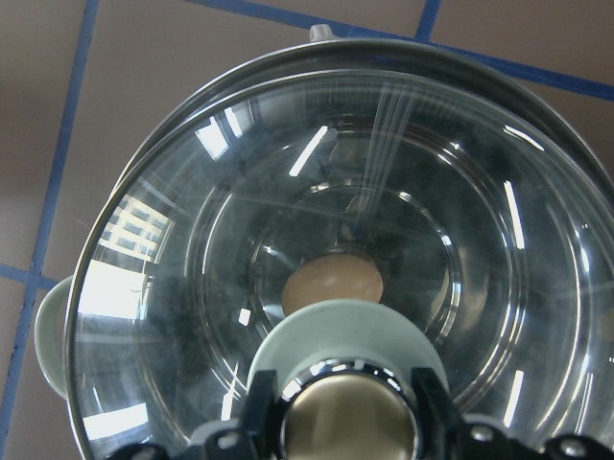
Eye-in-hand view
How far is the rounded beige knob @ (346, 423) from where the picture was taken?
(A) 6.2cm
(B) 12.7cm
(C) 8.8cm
B
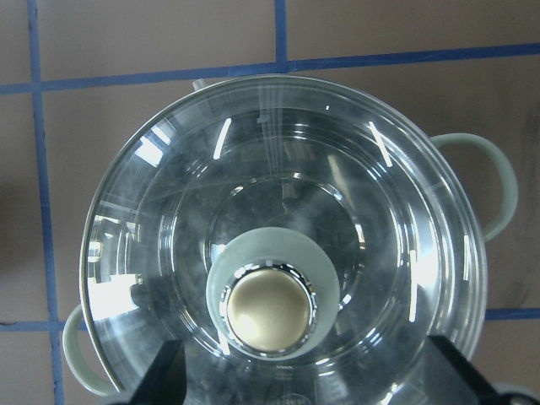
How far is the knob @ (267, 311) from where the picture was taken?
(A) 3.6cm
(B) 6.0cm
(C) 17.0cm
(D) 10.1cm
C
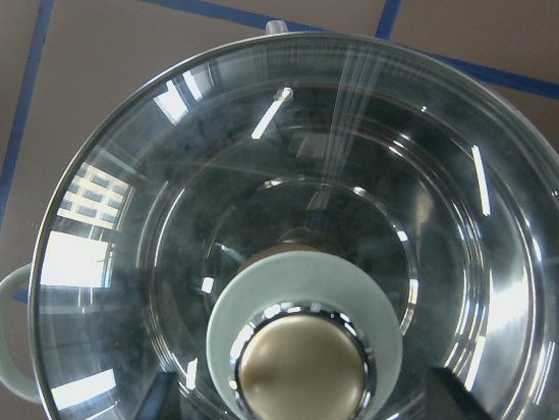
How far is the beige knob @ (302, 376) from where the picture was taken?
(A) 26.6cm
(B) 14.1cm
B
